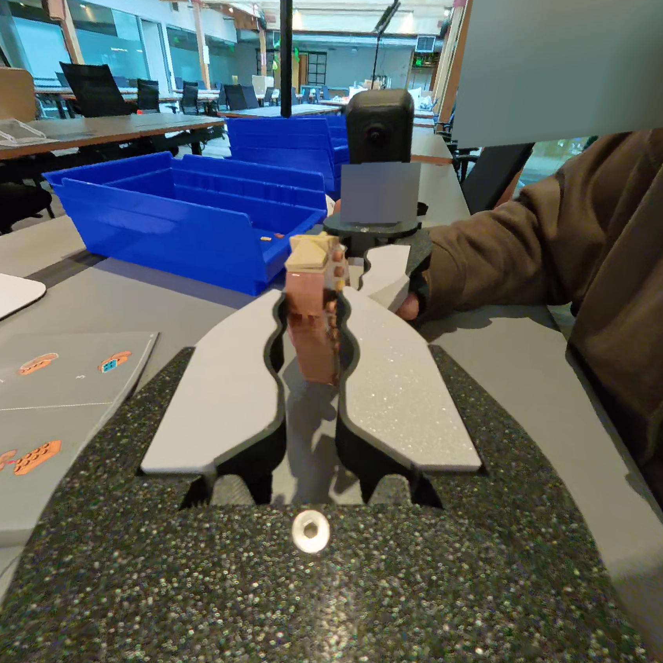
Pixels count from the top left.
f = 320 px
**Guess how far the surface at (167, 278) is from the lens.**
38.2 centimeters.

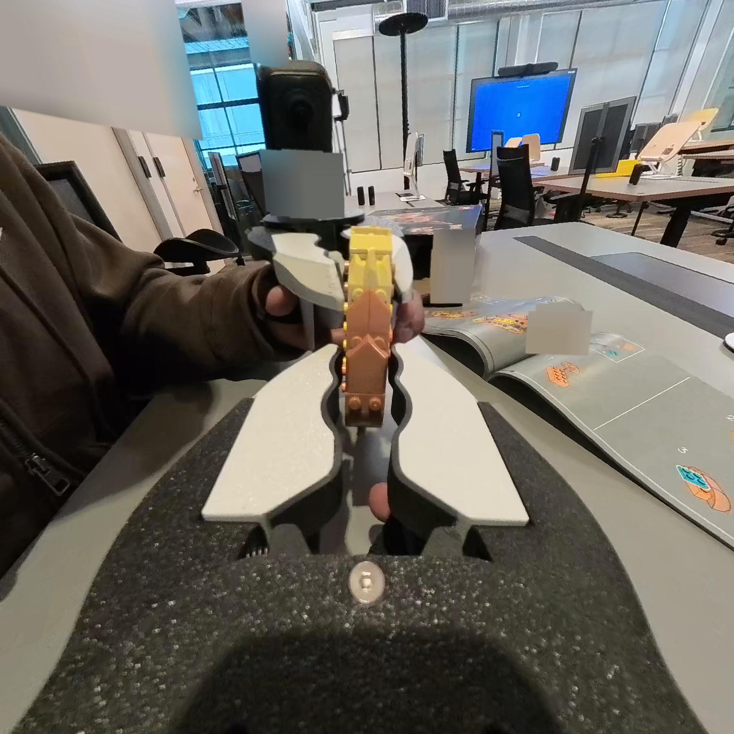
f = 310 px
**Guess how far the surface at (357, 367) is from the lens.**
11.6 centimeters.

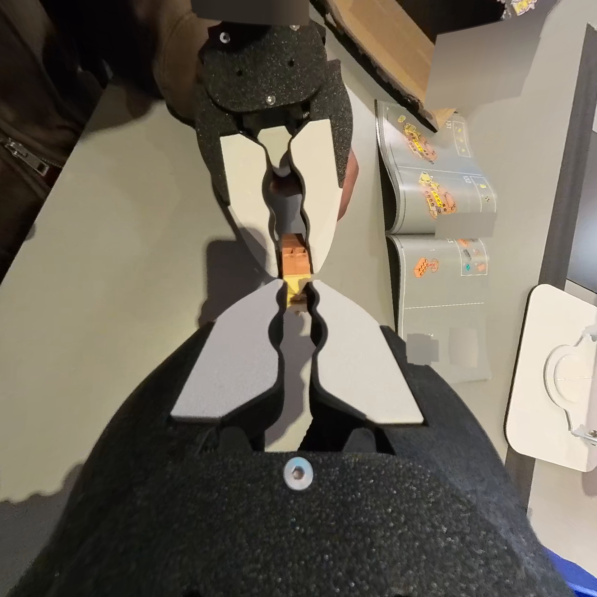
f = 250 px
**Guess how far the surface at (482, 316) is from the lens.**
31.6 centimeters.

